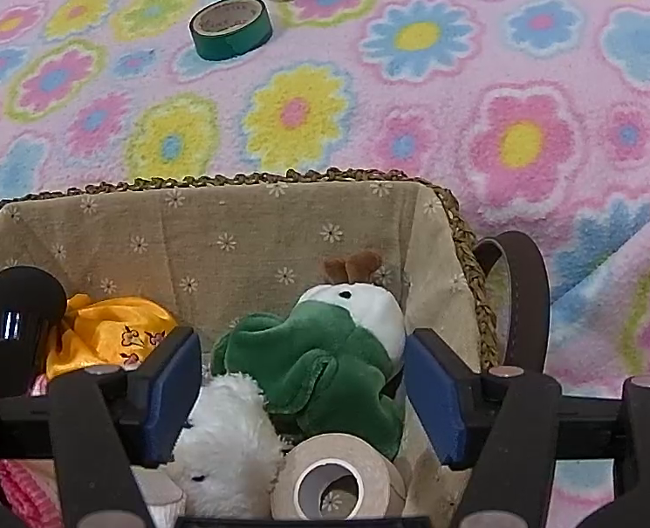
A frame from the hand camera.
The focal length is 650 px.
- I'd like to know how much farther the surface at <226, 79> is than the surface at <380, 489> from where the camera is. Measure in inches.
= 4.1
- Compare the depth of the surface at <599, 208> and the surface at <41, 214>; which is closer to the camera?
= surface at <599, 208>
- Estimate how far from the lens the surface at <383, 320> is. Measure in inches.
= 10.7
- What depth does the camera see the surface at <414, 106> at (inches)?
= 11.9
